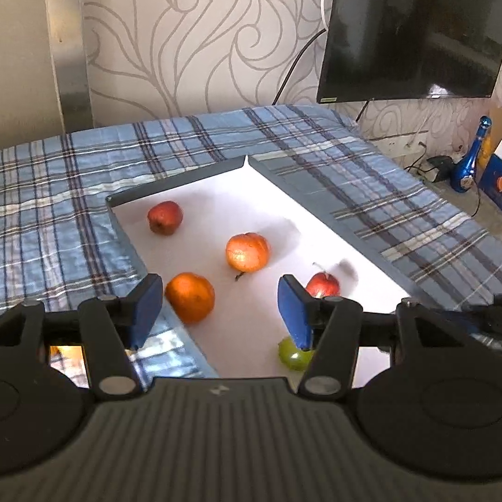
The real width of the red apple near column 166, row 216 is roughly 3 centimetres.
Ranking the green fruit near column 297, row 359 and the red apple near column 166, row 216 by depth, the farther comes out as the red apple.
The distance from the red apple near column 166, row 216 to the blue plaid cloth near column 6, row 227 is 19 centimetres.
